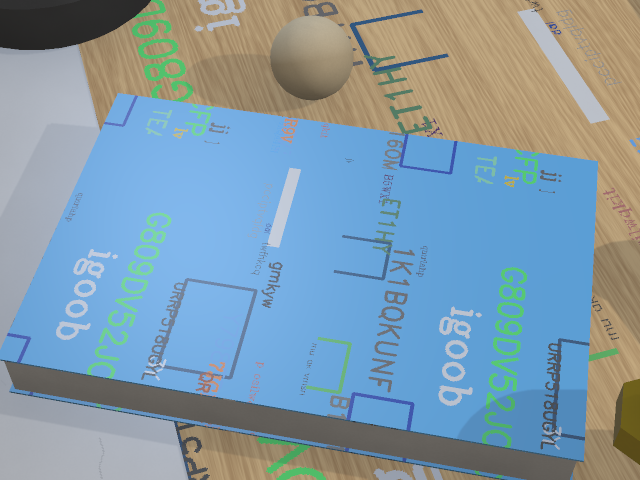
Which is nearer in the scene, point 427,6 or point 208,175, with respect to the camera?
point 208,175

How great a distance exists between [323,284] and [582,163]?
0.14 meters

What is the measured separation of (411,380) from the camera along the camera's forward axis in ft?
1.43

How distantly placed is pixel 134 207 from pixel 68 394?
3.52 inches

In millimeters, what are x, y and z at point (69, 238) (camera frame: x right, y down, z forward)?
(-110, -1, 480)

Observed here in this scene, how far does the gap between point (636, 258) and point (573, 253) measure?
4.8 cm

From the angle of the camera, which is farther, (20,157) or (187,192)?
(20,157)

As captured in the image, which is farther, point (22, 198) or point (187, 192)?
point (22, 198)

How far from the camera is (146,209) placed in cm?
49.1

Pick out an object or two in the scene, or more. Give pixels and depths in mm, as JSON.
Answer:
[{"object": "ball", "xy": [311, 57], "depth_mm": 542}]

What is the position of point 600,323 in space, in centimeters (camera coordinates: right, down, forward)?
(12.4, 3.7, 48.4)

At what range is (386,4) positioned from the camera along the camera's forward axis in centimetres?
62.5

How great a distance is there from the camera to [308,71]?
0.54 m

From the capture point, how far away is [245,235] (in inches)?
18.98

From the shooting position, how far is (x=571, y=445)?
41.7 cm

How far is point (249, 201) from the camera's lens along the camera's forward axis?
0.49 meters

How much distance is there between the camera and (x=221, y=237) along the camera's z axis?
0.48 m

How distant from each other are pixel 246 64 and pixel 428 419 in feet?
0.82
